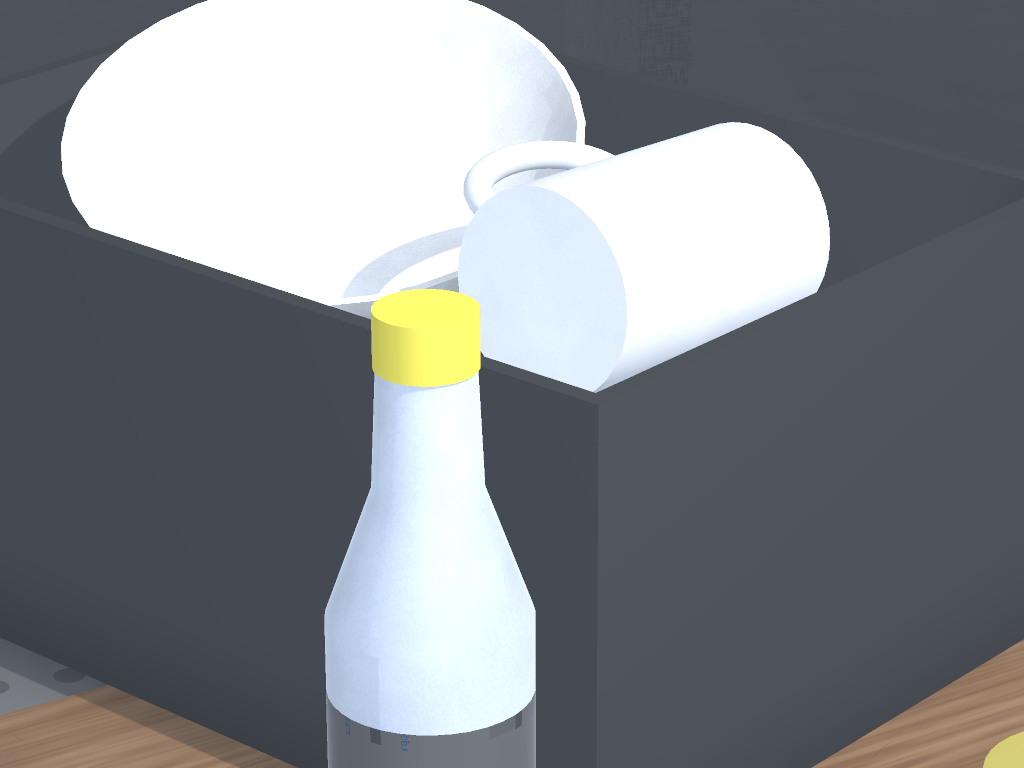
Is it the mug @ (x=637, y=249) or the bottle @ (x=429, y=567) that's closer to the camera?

bottle

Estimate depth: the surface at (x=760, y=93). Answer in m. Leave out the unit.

3.89

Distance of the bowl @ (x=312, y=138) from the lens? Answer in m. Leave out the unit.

1.38

